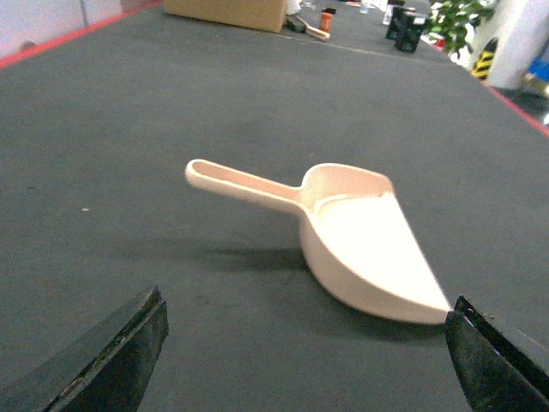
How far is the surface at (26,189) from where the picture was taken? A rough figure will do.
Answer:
Close to 0.42 metres.
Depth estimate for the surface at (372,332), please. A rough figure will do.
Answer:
Depth: 0.33 metres.
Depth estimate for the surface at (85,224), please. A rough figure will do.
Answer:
Somewhere near 0.39 metres.
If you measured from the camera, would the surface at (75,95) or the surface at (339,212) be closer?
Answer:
That would be the surface at (339,212).
